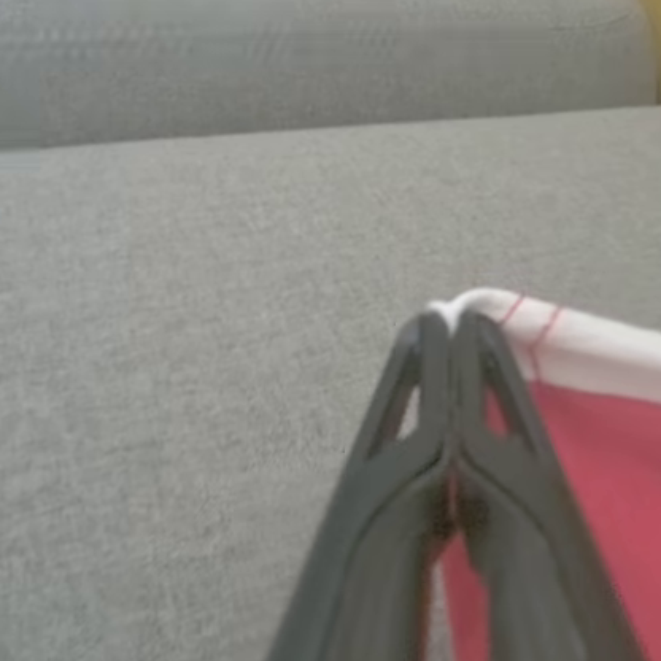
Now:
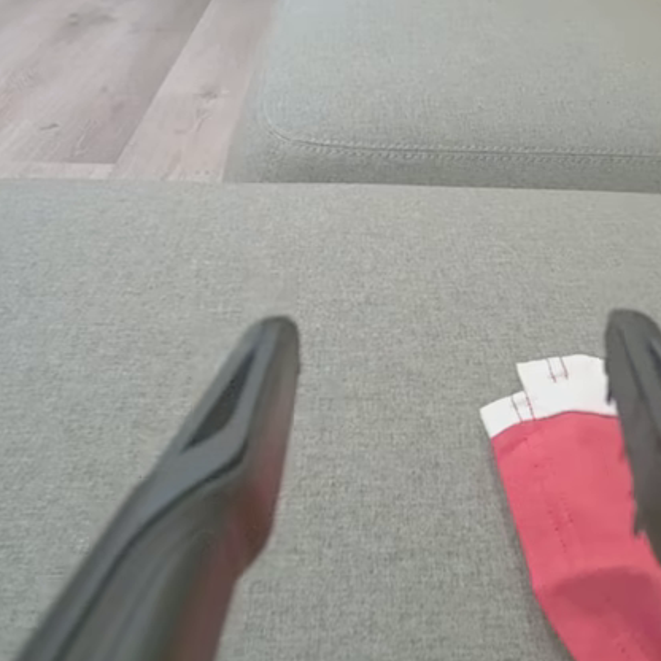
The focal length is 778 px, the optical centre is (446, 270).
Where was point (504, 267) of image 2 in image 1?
[32, 518]
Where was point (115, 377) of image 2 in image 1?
out of view
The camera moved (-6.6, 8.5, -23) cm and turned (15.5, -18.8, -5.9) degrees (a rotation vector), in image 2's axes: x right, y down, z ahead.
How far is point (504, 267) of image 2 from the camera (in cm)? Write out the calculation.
Match in image 1: (32, 518)
Lens distortion: small
Without the rotation = (32, 518) rotated by (-15.5, 18.8, 5.9) degrees = (259, 697)
Disparity in y = 697 − 267 = 430 px
Pixels from centre = 697 − 270 = 427 px
Depth = (focal length × move down − pixels from centre × move ahead) / disparity = (778 × 8.5 − 427 × (-23)) / 430 = (6613 − (-9821)) / 430 = 16434 / 430 = 38.2 cm
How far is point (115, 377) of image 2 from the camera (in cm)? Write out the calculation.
Match in image 1: out of view, so can't triangulate
Depth by eye ≈ 29.7 cm
